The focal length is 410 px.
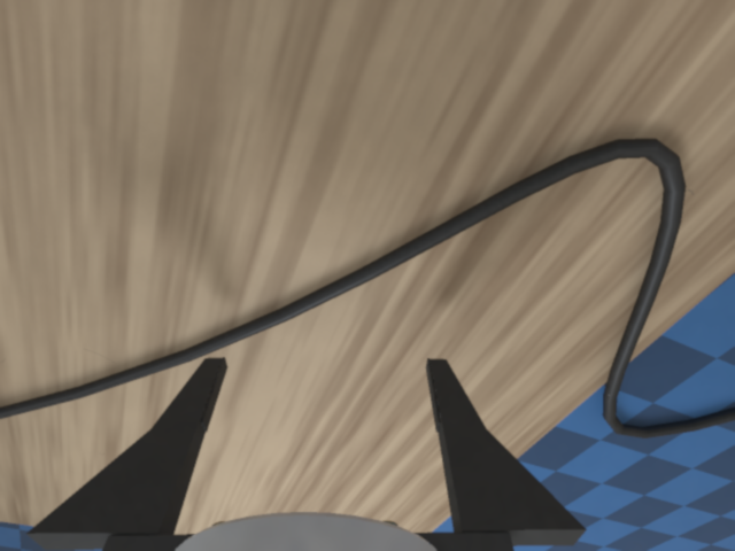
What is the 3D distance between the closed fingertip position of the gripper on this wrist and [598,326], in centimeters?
10.8

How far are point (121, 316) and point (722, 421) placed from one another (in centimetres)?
26.9

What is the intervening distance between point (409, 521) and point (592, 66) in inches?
10.55

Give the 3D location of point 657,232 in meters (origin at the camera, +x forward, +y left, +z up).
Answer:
(0.135, -0.095, 0.014)

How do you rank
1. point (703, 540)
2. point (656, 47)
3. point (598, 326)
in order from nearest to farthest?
1. point (656, 47)
2. point (598, 326)
3. point (703, 540)

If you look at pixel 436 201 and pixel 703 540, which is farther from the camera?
pixel 703 540

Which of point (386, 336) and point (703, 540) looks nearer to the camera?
point (386, 336)

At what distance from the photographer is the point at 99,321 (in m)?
0.159

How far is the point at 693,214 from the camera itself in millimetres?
133

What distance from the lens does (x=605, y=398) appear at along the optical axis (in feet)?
0.603

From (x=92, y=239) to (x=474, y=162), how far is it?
0.126m

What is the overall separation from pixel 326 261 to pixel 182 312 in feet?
0.201

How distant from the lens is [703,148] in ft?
0.394

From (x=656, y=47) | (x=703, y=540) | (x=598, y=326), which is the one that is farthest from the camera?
(x=703, y=540)

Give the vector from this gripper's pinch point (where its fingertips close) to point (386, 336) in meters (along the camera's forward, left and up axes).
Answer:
(0.017, -0.022, 0.007)

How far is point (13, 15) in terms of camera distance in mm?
99

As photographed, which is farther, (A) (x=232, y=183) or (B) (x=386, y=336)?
(B) (x=386, y=336)

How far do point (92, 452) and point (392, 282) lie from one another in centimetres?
18.8

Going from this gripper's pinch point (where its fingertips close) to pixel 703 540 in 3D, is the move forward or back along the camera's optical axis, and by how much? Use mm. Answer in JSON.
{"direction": "forward", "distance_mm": 140}

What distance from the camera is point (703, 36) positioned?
103 mm

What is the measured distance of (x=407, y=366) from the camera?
0.176 m

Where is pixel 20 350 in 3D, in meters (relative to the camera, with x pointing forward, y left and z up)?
(0.168, 0.142, -0.031)

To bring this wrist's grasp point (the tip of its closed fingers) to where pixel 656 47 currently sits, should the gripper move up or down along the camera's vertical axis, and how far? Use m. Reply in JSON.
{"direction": "up", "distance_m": 0.089}

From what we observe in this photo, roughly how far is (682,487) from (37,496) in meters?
0.381

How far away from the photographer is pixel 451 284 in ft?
0.489

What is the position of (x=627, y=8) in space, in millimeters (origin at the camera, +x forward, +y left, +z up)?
(99, -63, 65)

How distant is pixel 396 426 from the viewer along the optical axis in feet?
0.662
